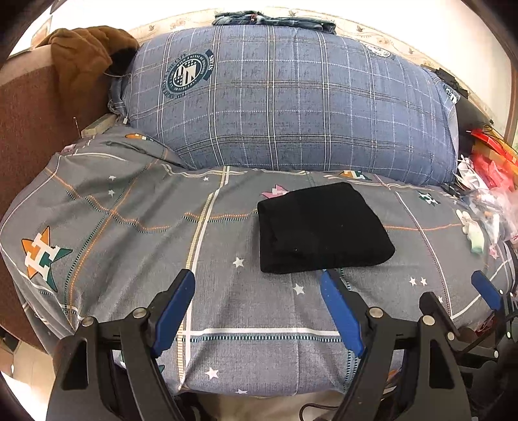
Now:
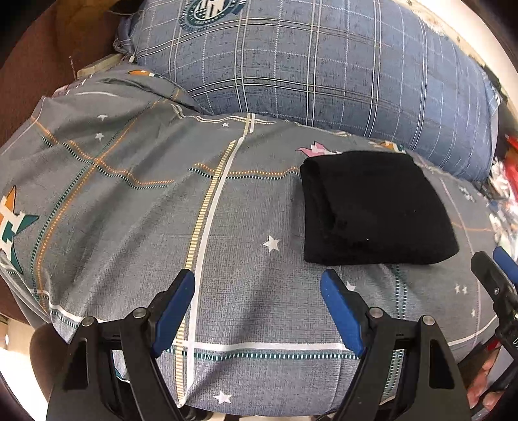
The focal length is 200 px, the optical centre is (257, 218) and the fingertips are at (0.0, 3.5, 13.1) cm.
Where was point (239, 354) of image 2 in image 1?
[220, 337]
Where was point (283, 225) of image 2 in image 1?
[247, 249]
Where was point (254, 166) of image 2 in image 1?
[228, 211]
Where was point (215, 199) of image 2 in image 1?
[200, 237]
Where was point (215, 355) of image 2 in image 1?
[204, 336]
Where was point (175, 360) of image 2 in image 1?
[177, 345]
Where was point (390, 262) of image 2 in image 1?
[334, 267]
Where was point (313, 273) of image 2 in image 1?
[269, 279]
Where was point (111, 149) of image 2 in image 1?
[121, 203]
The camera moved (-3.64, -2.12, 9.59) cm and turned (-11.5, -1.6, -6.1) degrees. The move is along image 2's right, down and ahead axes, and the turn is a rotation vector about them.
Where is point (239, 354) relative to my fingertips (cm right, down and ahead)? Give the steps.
In image 1: (220, 337)
Lens distortion: large, but it mostly cancels out here
With the camera's turn undone = (220, 337) rotated by (11.5, 1.6, 6.1) degrees = (219, 284)
Disparity in y = 284 - 354 = -70 px
Pixels from centre = 284 - 218 = 66 px
Depth = (focal length * move down - pixels from centre * move ahead) / disparity = (200 * (-2.12) - 66 * 9.59) / (-70) = (-424 - 632.94) / (-70) = -1056.94 / (-70) = 15.1 cm
Right of the camera: about -1.7 cm
Down from the camera: about 12.4 cm
From the fingertips = (right, down, depth) - fingertips = (-1.7, 12.4, 15.1) - (0.0, 3.5, 13.1) = (-1.7, 8.9, 2.0) cm
Between the fingers? no
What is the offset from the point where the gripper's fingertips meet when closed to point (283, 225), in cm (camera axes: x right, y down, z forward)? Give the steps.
In image 1: (247, 249)
Lens distortion: small
With the camera's turn undone = (247, 249) rotated by (11.5, 1.6, 6.1) degrees = (252, 208)
Disparity in x = 252 - 283 = -31 px
Pixels from centre = 252 - 257 = -5 px
Depth = (focal length * move right - pixels from centre * move ahead) / disparity = (200 * (-3.64) - (-5) * 9.59) / (-31) = (-728 - (-47.95)) / (-31) = -680.05 / (-31) = 21.9 cm
Right of the camera = (x - centre x) * depth / focal length = (283 - 257) * 21.9 / 200 = 2.8 cm
Down from the camera = (y - centre y) * depth / focal length = (225 - 218) * 21.9 / 200 = 0.8 cm
From the fingertips = (right, down, depth) - fingertips = (2.8, 0.8, 21.9) - (0.0, 3.5, 13.1) = (2.8, -2.7, 8.8) cm
Between the fingers? no
